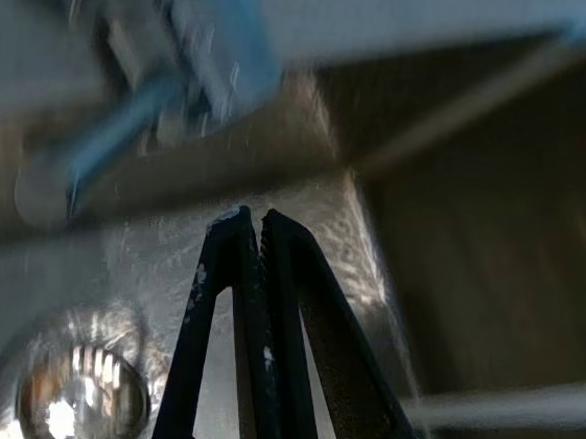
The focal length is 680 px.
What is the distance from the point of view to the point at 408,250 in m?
0.493

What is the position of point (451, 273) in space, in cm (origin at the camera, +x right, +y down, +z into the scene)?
(10.2, 3.6, 46.0)

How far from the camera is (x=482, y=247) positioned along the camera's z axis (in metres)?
0.433

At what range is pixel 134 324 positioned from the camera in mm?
454

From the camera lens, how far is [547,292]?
402mm

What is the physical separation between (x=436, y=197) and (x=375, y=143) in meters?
0.054

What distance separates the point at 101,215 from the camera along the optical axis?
17.39 inches

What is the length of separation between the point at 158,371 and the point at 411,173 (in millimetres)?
218

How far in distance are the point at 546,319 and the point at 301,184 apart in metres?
0.190

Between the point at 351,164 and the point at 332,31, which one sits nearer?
the point at 332,31

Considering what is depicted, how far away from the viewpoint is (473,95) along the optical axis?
1.360 feet

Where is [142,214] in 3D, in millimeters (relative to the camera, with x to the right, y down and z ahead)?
(-104, -4, 462)

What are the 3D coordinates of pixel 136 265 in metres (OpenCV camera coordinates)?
(-0.110, 0.032, 0.467)

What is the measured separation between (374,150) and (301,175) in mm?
53

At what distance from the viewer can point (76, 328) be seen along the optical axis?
1.431ft

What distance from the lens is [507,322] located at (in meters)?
0.429

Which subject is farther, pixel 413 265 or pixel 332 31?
pixel 413 265

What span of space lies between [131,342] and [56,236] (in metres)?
0.088

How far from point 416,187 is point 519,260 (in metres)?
0.091

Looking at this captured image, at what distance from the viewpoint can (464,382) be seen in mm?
471
